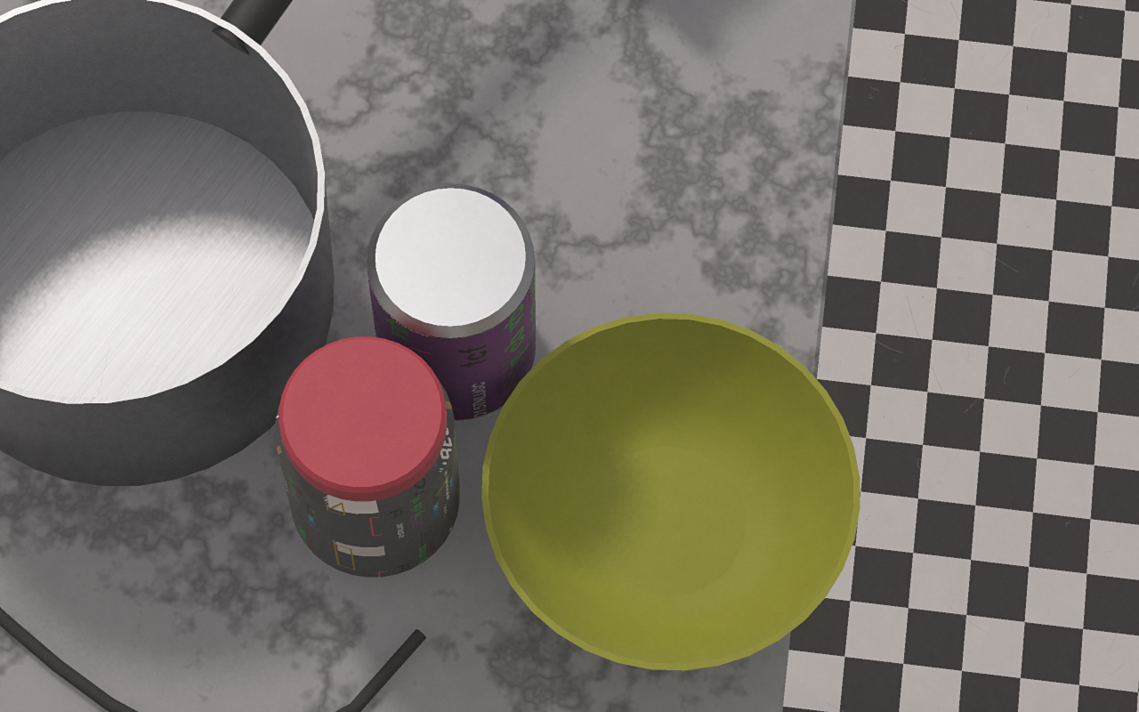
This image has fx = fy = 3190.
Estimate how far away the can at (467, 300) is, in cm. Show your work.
Actual span ≈ 7.2 cm
Edges: (372, 305), (534, 298)
Span in pixels = √((534 − 372)² + (305 − 298)²) = 162 px
Depth = focal length × actual span / span in pixels = 3190 × 7.2 / 162 = 141.8 cm
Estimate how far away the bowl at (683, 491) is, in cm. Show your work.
Actual span ≈ 16.9 cm
Edges: (481, 491), (859, 491)
Span in pixels = 859 − 481 = 378 px
Depth = focal length × actual span / span in pixels = 3190 × 16.9 / 378 = 142.6 cm
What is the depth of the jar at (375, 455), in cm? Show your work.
Actual span ≈ 7.6 cm
Edges: (282, 474), (454, 439)
Span in pixels = √((454 − 282)² + (474 − 439)²) = 176 px
Depth = focal length × actual span / span in pixels = 3190 × 7.6 / 176 = 137.8 cm
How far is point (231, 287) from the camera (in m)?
1.509
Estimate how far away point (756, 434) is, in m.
1.473
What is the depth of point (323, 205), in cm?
140.3
